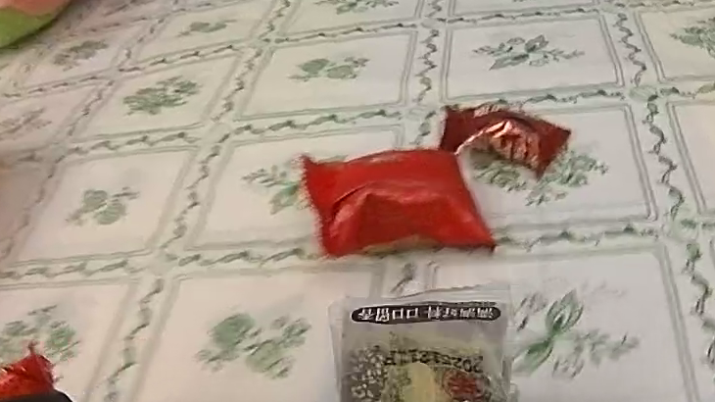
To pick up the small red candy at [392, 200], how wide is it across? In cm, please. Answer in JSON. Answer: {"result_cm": 3.6}
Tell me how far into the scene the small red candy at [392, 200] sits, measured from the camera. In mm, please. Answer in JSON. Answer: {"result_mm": 249}
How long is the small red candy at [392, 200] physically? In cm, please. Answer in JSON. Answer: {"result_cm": 5.6}
